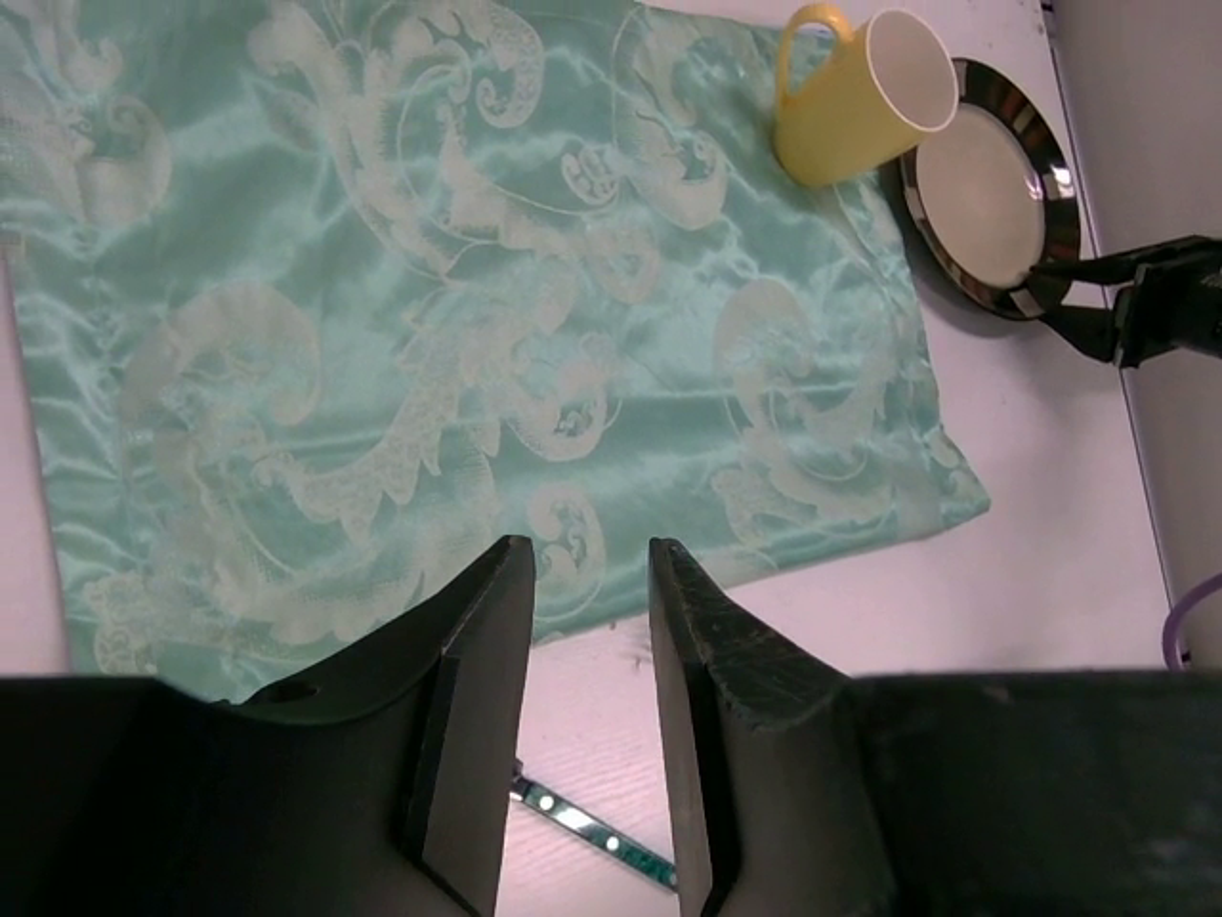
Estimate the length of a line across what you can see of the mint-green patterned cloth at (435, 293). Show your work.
Physical size ~ 54.4 cm
Edge pixels: (26, 367), (887, 213)
Size in the image = sqrt((887 - 26)**2 + (367 - 213)**2) = 875 px
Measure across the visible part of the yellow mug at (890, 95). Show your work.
Physical size ~ 11.5 cm
Edge pixels: (776, 95), (957, 95)
Size in the image = 957 - 776 = 181 px
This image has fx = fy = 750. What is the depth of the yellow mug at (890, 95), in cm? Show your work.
Depth = focal length * physical size / size in the image = 750 * 11.5 / 181 = 47.7 cm
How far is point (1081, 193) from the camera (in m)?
0.748
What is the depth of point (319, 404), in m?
0.367
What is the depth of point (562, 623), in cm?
41.1
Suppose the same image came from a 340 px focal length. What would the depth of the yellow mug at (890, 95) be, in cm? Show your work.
Depth = focal length * physical size / size in the image = 340 * 11.5 / 181 = 21.6 cm
